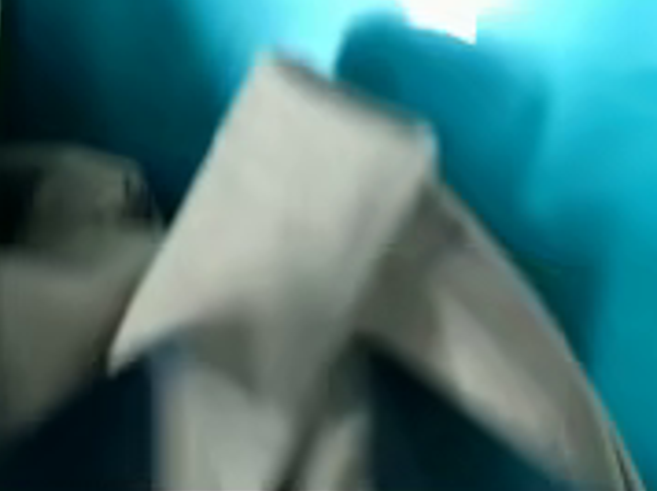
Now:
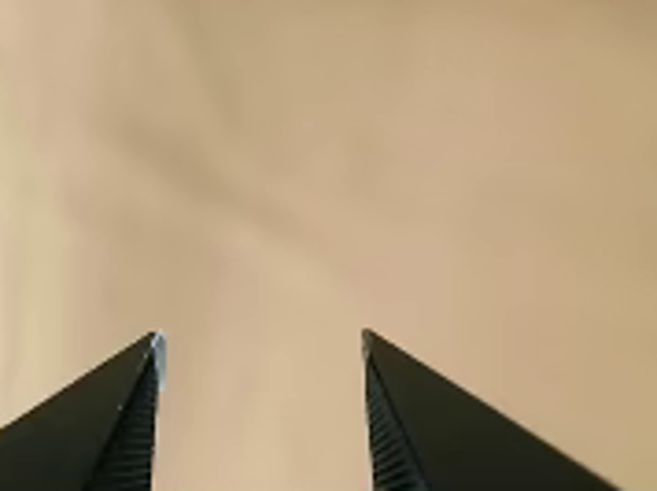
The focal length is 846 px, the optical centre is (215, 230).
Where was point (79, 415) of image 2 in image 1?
on the gripper
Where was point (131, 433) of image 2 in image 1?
on the gripper
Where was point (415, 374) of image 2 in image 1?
on the gripper
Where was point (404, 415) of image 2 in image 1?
on the gripper
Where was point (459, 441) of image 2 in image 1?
on the gripper
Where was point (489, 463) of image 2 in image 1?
on the gripper
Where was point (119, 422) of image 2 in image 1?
on the gripper
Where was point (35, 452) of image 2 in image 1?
on the gripper
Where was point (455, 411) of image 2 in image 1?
on the gripper
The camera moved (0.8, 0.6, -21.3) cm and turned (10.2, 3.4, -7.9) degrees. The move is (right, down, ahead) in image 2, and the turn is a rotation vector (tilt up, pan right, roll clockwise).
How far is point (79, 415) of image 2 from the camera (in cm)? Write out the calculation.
In image 1: it moves with the camera, so can't triangulate
Depth ≈ 12.8 cm
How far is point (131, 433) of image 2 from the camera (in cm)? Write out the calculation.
In image 1: it moves with the camera, so can't triangulate
Depth ≈ 14.3 cm
